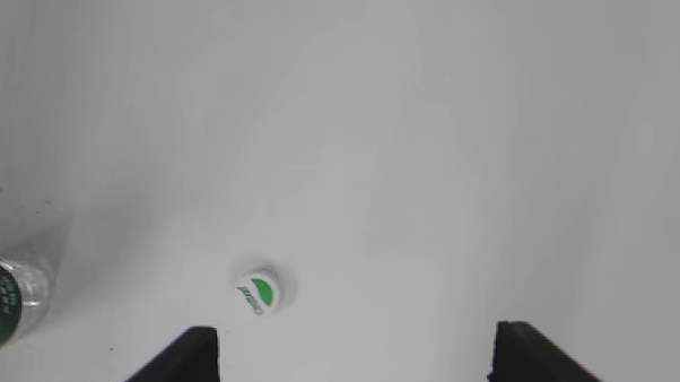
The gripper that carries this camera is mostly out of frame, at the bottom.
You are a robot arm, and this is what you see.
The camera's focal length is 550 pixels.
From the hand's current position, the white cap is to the left.
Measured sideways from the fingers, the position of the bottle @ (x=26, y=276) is twenty-one centimetres left.
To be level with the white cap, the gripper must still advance twenty-two centimetres.
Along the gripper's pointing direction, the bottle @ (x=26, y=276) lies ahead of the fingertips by twenty-three centimetres.
